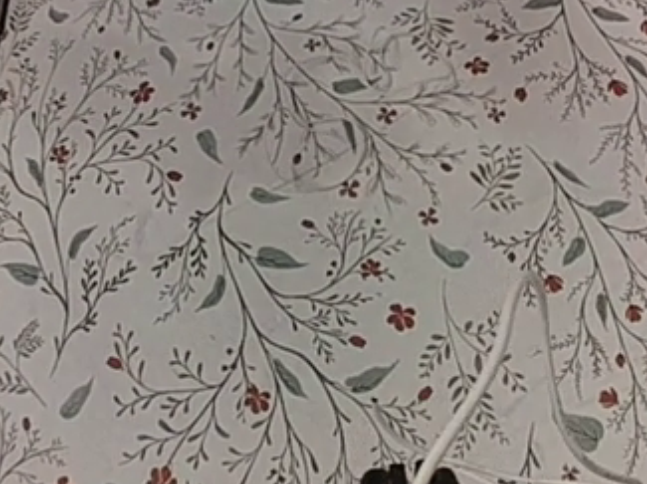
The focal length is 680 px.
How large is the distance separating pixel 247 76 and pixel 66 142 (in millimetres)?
144

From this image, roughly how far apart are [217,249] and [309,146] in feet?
0.308

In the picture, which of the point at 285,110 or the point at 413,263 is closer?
the point at 413,263

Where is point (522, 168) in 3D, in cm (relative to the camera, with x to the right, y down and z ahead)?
(13.0, -4.7, 42.9)

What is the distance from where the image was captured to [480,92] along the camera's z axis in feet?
1.505

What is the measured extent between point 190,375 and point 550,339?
0.690 ft

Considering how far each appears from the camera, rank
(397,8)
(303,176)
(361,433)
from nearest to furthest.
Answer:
(361,433) < (303,176) < (397,8)

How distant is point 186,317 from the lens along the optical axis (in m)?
0.408

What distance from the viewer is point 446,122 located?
45.1cm

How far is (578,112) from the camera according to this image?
0.444 meters

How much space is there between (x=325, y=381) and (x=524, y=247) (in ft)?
0.476

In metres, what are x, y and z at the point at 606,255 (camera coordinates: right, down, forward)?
(0.174, 0.012, 0.395)

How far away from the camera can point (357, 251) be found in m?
0.416

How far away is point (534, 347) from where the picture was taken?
0.377 metres

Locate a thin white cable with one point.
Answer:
(488,381)

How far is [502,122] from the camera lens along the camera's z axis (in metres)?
0.446

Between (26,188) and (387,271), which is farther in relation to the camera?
(26,188)

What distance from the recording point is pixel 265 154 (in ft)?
1.490
